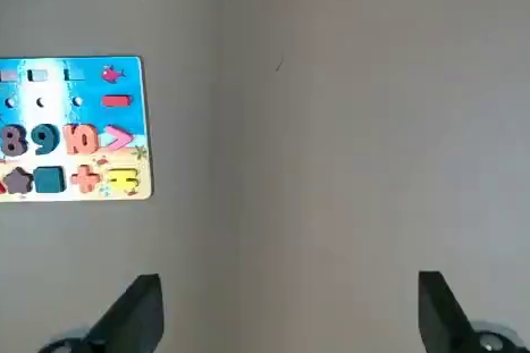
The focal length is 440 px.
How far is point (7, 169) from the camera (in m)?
0.549
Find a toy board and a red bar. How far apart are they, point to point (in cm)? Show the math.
Toy board: at (50, 129), depth ≈ 53.9 cm
Red bar: at (114, 101), depth ≈ 53.4 cm
Offset in the image plane ≈ 8.8 cm
Depth offset = 53.9 - 53.4 = 0.5 cm
Distance = √(offset in the image plane² + depth offset²) = √(8.8² + 0.5²) = 8.8 cm
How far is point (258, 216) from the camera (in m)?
0.559
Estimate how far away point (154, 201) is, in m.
0.558
